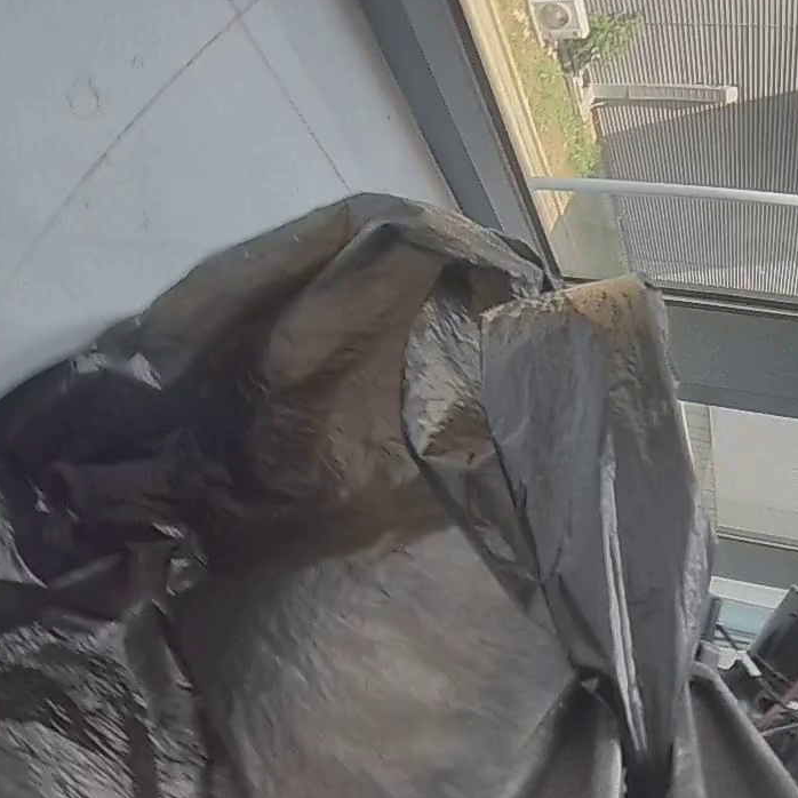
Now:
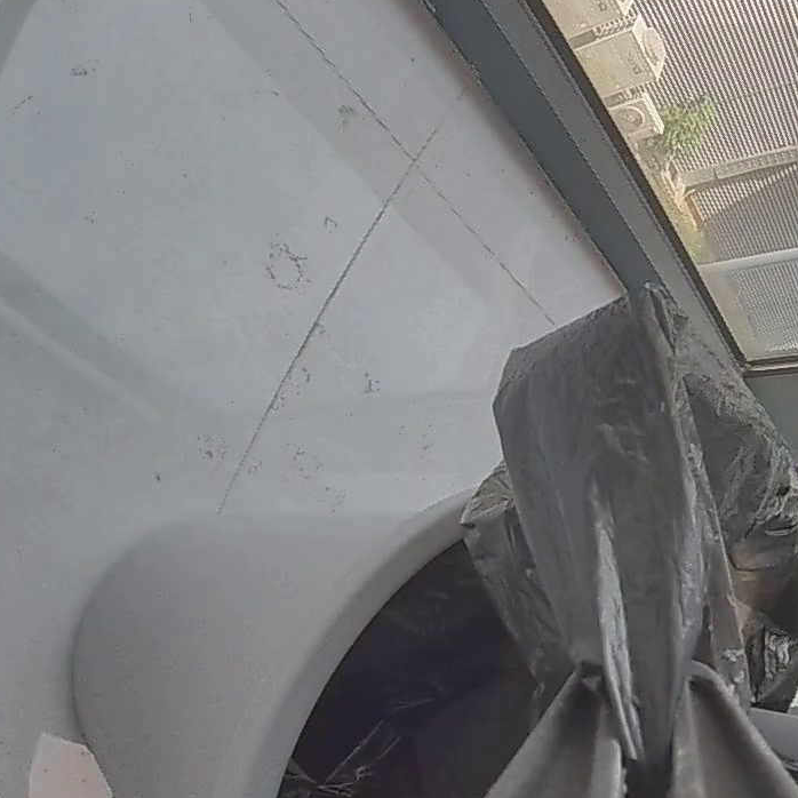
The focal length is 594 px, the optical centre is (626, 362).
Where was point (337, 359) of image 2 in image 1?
[117, 192]
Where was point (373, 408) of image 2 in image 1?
[144, 243]
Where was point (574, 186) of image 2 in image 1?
[406, 68]
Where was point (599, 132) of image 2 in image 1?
[448, 23]
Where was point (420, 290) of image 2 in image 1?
[214, 140]
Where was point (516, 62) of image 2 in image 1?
out of view
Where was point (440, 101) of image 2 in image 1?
out of view
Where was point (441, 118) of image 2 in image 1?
out of view
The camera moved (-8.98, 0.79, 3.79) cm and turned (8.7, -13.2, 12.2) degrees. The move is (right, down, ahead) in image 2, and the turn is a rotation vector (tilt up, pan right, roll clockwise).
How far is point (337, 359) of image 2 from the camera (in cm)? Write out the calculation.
Same point in image 1: (117, 192)
Lens distortion: too large to triangulate
Depth ≈ 37.0 cm
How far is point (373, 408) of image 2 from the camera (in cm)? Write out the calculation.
Same point in image 1: (144, 243)
Lens distortion: too large to triangulate
Depth ≈ 39.1 cm
